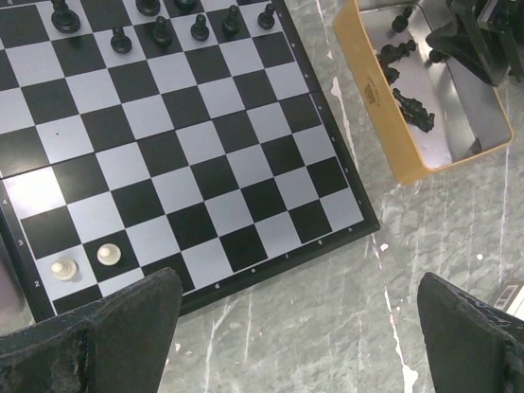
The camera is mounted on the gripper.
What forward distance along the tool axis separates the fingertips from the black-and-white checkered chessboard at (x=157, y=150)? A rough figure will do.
17 cm
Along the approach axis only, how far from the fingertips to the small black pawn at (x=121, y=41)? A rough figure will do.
24 cm
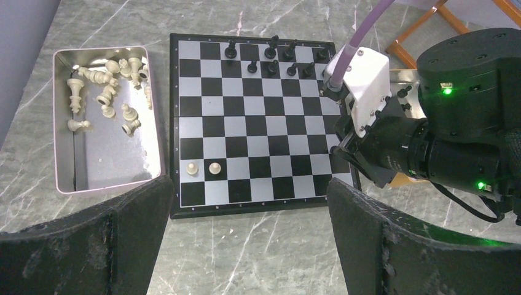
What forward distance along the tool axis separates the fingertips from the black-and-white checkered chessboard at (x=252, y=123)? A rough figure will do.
20 cm
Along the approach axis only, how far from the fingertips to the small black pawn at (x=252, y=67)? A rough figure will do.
29 cm
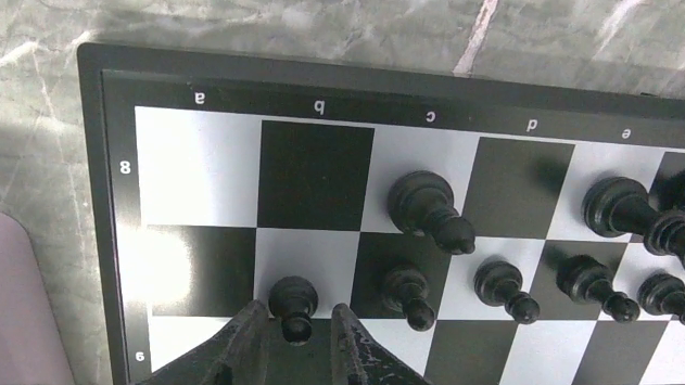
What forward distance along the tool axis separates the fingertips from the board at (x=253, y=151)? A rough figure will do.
2 cm
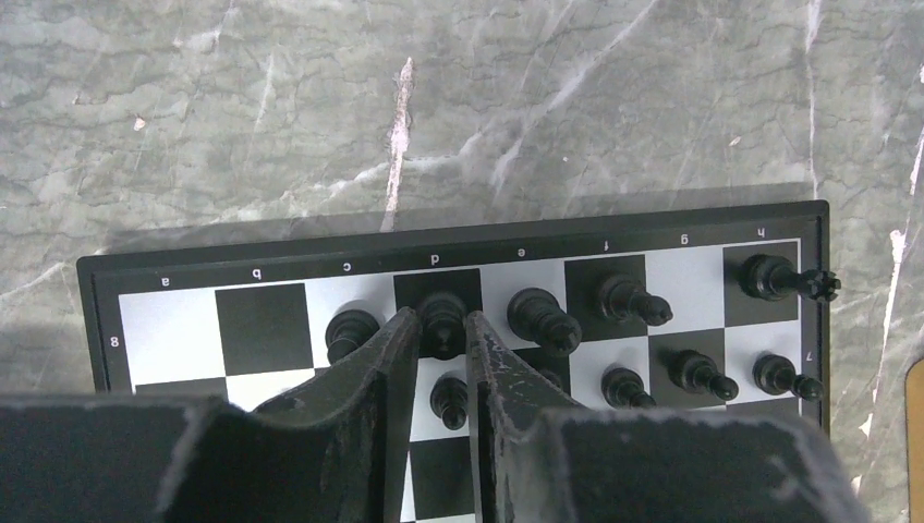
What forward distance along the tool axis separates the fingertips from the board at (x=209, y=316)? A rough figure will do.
1 cm
